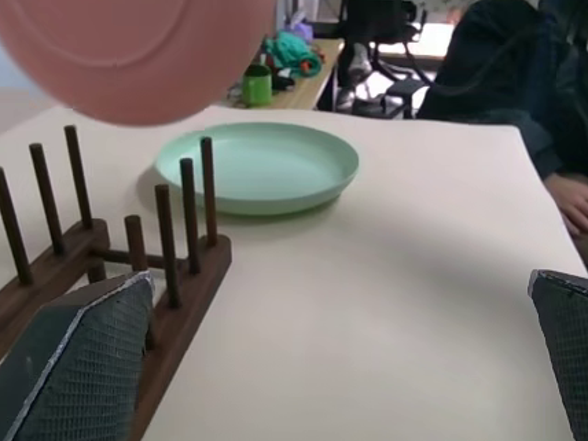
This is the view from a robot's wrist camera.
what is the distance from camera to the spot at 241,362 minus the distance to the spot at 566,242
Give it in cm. about -12.6 cm
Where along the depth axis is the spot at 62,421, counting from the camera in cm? about 6.5 cm
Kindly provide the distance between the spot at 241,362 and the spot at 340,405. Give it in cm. about 6.2 cm
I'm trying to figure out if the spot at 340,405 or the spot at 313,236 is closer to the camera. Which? the spot at 340,405
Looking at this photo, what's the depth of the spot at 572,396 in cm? about 8.7 cm
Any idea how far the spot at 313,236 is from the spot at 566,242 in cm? about 20.1 cm
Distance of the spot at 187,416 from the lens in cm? about 26.7 cm
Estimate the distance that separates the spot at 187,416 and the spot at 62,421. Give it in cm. about 21.6 cm
